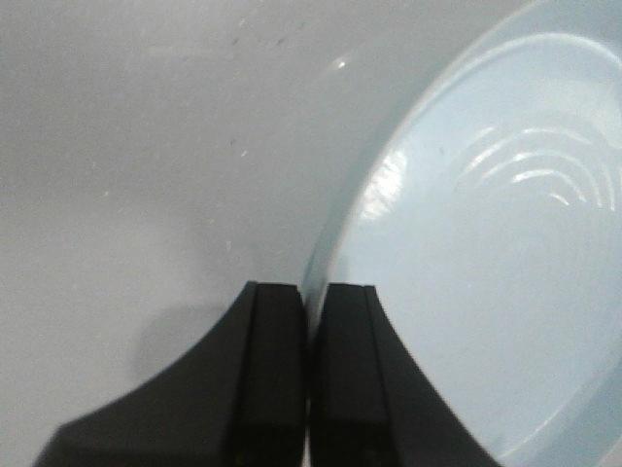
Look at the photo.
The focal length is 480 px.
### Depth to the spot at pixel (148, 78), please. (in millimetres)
Looks like 150 millimetres.

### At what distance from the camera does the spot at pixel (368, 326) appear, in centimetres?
It's about 9.7 centimetres away.

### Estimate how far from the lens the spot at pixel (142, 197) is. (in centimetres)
15.9 centimetres.

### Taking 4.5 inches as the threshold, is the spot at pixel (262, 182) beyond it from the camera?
yes

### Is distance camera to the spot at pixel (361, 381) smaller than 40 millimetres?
no

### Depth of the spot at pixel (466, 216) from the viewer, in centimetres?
It's roughly 14.9 centimetres from the lens.

